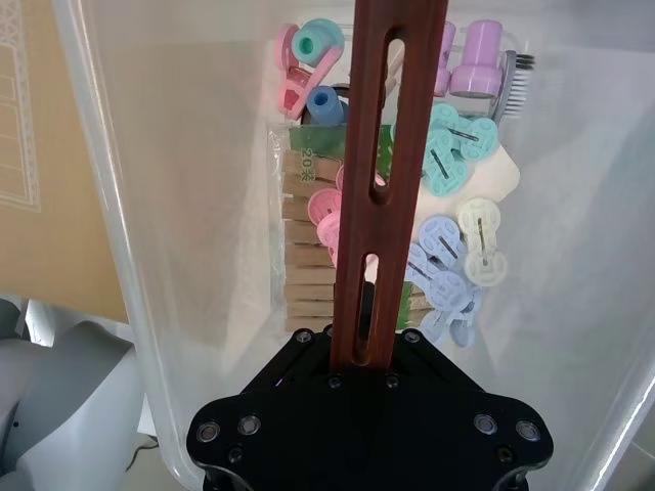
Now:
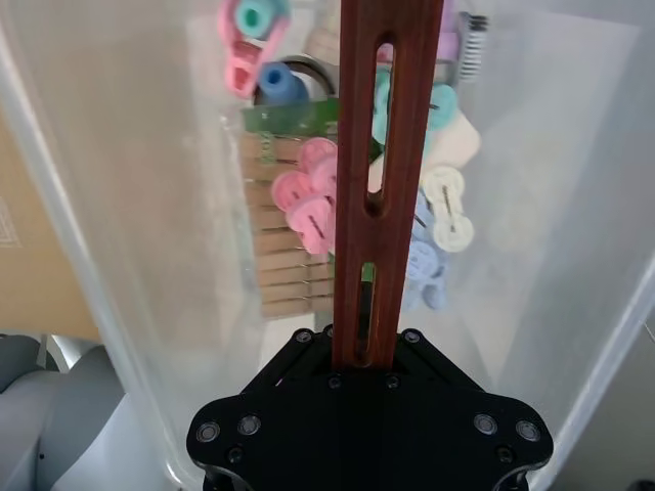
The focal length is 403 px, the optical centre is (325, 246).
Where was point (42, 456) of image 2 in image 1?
[16, 424]
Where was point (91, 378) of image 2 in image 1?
[79, 355]
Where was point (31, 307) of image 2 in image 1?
[33, 271]
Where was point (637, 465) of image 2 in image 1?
out of view
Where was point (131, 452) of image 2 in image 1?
[103, 434]
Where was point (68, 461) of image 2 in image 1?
[41, 434]
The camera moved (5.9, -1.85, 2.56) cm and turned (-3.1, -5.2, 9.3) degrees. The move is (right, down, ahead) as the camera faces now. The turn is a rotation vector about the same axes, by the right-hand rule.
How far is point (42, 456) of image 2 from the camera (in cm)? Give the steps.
Same point in image 1: (16, 424)
Lens distortion: small
Corrected for the turn = (16, 424) rotated by (3.1, 5.2, -9.3) degrees = (104, 430)
Shift in x = 104 − 42 = 62 px
Pixels from centre = 104 − 325 = -221 px
Depth = (focal length × move right − pixels from centre × move ahead) / shift = (403 × 5.9 − (-221) × 2.56) / 62 = (2377.7 − (-565.76)) / 62 = 2943.46 / 62 = 47.5 cm
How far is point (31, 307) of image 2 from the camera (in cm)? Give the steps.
Same point in image 1: (33, 271)
Lens distortion: small
Corrected for the turn = (33, 271) rotated by (3.1, 5.2, -9.3) degrees = (92, 290)
Shift in x = 92 − 31 = 61 px
Pixels from centre = 92 − 325 = -233 px
Depth = (focal length × move right − pixels from centre × move ahead) / shift = (403 × 5.9 − (-233) × 2.56) / 61 = (2377.7 − (-596.48)) / 61 = 2974.18 / 61 = 48.8 cm
